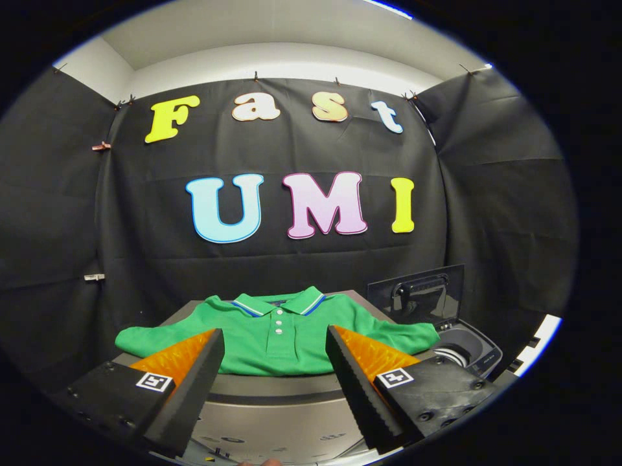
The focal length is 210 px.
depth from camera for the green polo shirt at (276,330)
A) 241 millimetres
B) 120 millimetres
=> A
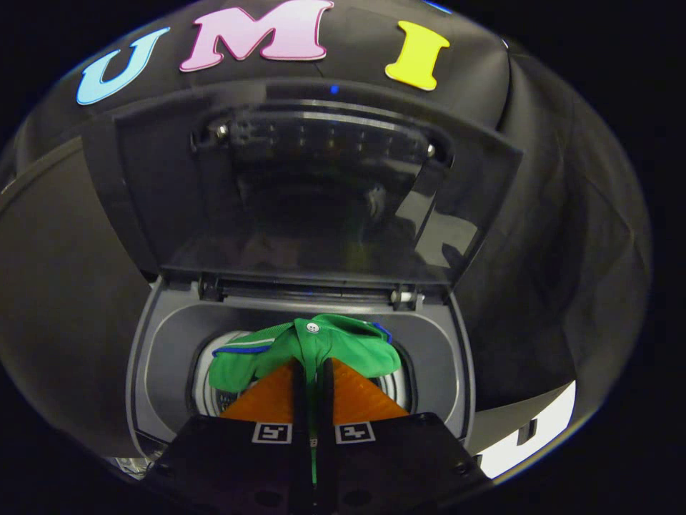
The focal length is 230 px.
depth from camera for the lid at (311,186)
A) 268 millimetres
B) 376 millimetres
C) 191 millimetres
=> C
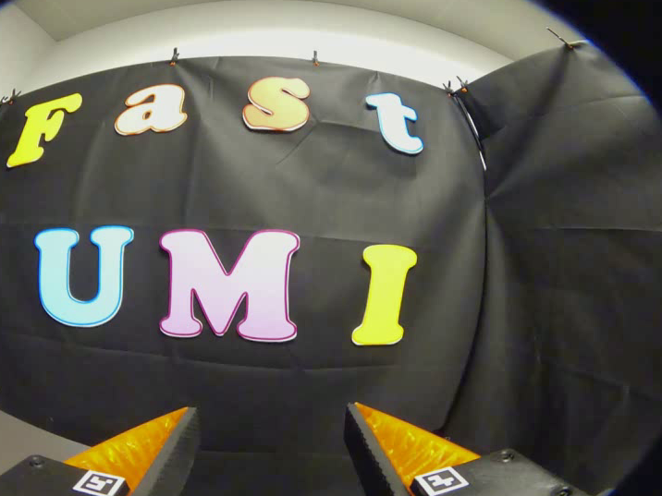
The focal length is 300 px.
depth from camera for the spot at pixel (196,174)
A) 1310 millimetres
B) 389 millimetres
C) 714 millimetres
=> C
